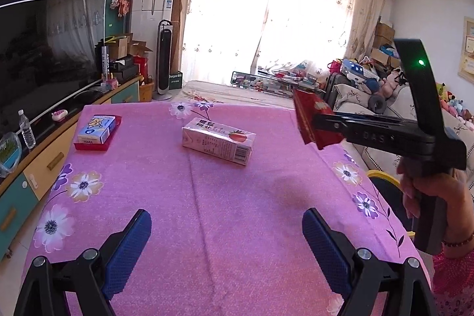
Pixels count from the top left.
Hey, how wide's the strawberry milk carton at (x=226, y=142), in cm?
My estimate is 5.8 cm.
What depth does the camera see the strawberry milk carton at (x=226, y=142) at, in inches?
Close to 12.8 in.
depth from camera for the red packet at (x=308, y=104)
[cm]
It's roughly 22.2 cm from the lens.
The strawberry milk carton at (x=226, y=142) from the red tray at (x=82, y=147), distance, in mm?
I get 265 mm.
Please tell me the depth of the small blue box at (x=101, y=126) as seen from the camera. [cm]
It's 32.5 cm away.
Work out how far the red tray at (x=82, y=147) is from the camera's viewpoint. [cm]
That's 30.5 cm.
